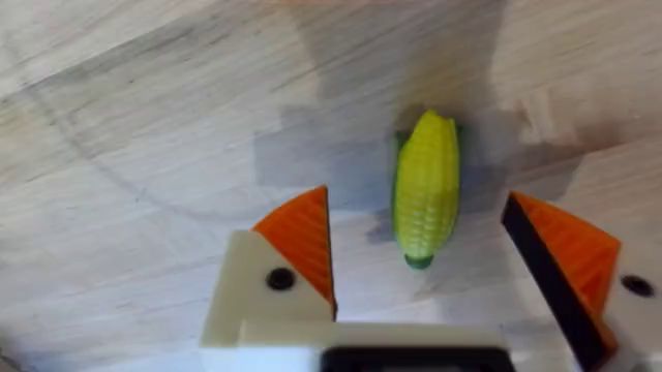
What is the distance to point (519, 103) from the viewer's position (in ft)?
0.623

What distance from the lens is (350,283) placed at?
271 millimetres

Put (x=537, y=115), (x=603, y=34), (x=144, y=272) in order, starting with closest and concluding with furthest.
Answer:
(x=603, y=34), (x=537, y=115), (x=144, y=272)

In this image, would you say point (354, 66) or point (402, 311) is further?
point (402, 311)

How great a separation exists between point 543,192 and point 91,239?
11.41 inches

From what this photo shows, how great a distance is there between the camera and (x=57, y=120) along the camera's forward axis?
20.5cm

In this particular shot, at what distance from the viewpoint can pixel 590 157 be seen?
0.675 ft

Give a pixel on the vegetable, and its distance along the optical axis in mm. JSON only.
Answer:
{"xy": [426, 186], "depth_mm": 187}

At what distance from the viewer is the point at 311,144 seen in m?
0.207

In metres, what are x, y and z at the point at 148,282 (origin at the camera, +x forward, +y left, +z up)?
(0.279, 0.133, -0.069)

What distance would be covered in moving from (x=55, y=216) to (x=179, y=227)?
8.0 cm

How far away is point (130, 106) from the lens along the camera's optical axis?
0.652 ft

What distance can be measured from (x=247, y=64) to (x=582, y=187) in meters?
0.198

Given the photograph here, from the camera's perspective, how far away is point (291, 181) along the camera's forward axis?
222mm

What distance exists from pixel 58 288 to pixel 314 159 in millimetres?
230

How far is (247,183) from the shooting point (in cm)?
22.4

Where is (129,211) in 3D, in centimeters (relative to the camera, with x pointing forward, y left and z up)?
(24.0, 12.6, -1.4)
